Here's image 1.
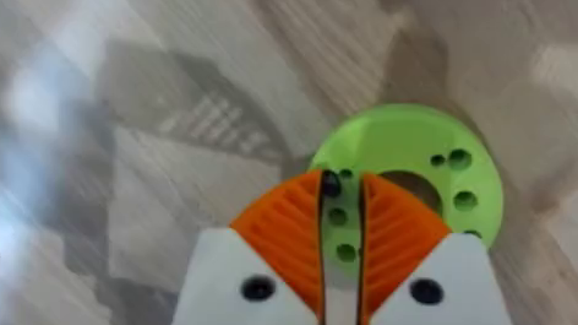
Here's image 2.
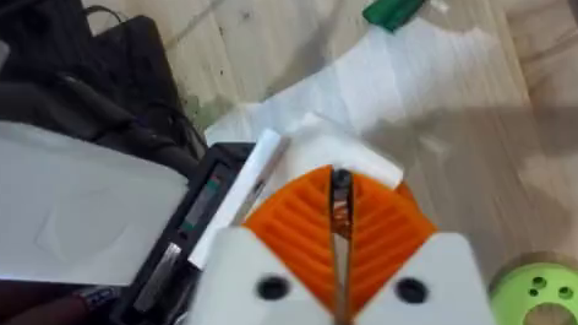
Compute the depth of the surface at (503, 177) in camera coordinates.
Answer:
From the lens, the surface at (503, 177) is about 33.8 cm away.
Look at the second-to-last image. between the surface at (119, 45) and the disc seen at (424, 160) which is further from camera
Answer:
Given the surface at (119, 45) and the disc seen at (424, 160), the farther one from the lens is the surface at (119, 45).
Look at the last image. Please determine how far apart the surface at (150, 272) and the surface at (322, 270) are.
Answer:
The surface at (150, 272) and the surface at (322, 270) sit about 12.5 cm from each other.
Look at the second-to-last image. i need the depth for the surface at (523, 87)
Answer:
The distance between the camera and the surface at (523, 87) comes out to 18.2 cm.
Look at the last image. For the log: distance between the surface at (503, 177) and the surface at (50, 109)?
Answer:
Going straight from the surface at (503, 177) to the surface at (50, 109) covers 30.7 cm.
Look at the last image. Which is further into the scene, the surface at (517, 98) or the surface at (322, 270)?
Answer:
In terms of distance to the camera, between the surface at (517, 98) and the surface at (322, 270) the larger belongs to the surface at (517, 98).
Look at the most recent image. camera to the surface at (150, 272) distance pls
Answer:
The distance from the camera to the surface at (150, 272) is 21.7 cm.
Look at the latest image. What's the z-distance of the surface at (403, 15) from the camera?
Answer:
As far as I can tell, the surface at (403, 15) is 34.6 cm from the camera.
